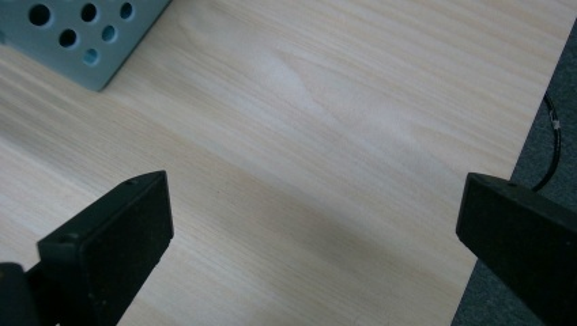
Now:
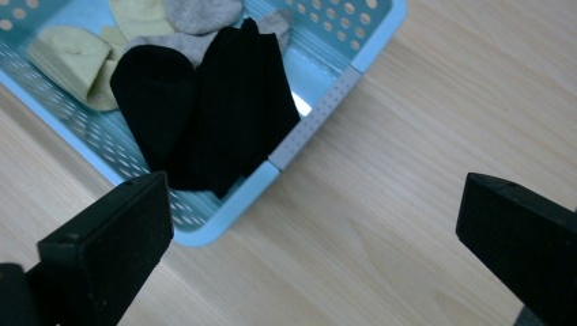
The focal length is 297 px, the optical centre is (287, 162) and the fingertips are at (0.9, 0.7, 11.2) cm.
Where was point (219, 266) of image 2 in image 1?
[100, 142]
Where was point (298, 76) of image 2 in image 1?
out of view
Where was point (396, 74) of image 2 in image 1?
out of view
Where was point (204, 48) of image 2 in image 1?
out of view
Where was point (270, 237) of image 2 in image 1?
[169, 92]
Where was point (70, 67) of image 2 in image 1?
out of view
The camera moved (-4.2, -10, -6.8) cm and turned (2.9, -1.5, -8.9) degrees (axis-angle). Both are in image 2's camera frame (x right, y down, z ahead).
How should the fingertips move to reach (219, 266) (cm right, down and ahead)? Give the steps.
In image 1: (100, 142)
Lens distortion: small
Without the rotation = (100, 142) rotated by (-2.9, 1.5, 8.9) degrees = (116, 130)
Shift in y = 130 - 266 = -136 px
Pixels from centre = 130 - 162 = -32 px
Depth = (focal length × move down - pixels from centre × move ahead) / shift = (297 × (-10) - (-32) × (-6.8)) / (-136) = (-2970 - 217.6) / (-136) = -3187.6 / (-136) = 23.4 cm
Right of the camera = (x - centre x) × depth / focal length = (219 - 287) × 23.4 / 297 = -5.4 cm
Down from the camera = (y - centre y) × depth / focal length = (266 - 162) × 23.4 / 297 = 8.2 cm
From the fingertips = (right, down, depth) - fingertips = (-5.4, 8.2, 23.4) - (0.9, 0.7, 11.2) = (-6.3, 7.5, 12.2) cm
Is that point where the fingertips would close? no
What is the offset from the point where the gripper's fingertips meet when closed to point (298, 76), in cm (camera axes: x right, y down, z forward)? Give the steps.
In image 1: out of view, so can't triangulate
Estimated depth ≈ 27.0 cm
Right of the camera = (x - centre x) × depth / focal length = (298 - 287) × 27.0 / 297 = 1.0 cm
Down from the camera = (y - centre y) × depth / focal length = (76 - 162) × 27.0 / 297 = -7.8 cm
From the fingertips = (right, down, depth) - fingertips = (1.0, -7.8, 27.0) - (0.9, 0.7, 11.2) = (0.1, -8.5, 15.8) cm
Is that point where the fingertips would close? no
